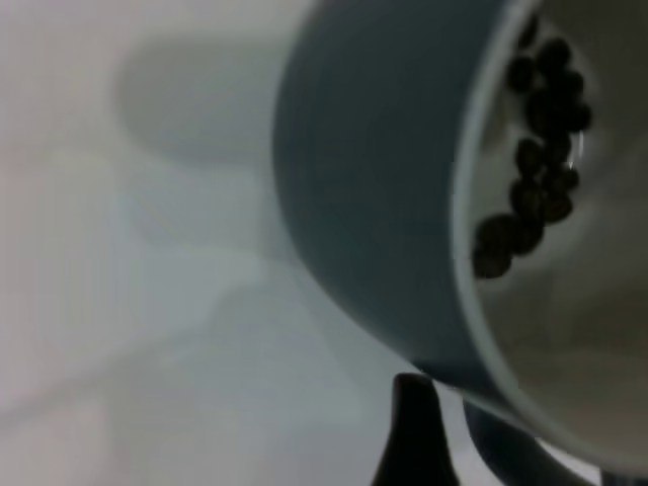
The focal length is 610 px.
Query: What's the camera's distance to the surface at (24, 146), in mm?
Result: 146 mm
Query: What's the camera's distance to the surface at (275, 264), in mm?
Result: 168 mm
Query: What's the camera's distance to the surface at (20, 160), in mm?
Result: 146 mm
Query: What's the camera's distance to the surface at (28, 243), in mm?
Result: 151 mm
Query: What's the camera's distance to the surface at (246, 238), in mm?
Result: 164 mm
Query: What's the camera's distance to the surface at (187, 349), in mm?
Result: 168 mm
